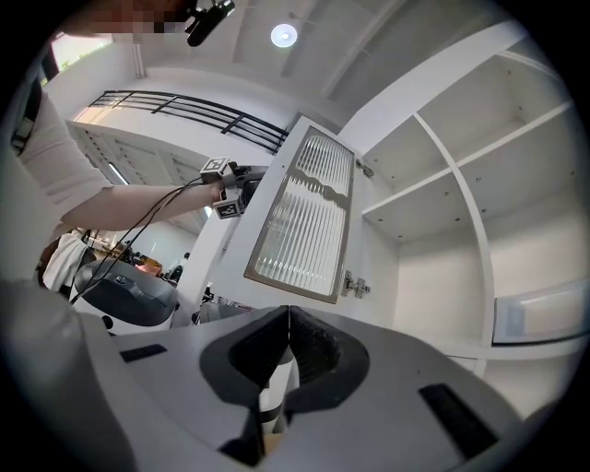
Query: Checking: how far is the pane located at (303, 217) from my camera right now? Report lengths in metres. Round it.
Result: 0.32 metres
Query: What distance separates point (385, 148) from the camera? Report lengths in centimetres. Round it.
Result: 45 centimetres
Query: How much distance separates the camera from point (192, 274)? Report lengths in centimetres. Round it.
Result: 104 centimetres
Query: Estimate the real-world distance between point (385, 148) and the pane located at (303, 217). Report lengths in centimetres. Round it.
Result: 48 centimetres
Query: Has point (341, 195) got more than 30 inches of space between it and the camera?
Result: no
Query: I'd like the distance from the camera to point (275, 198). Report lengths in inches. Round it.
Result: 12 inches
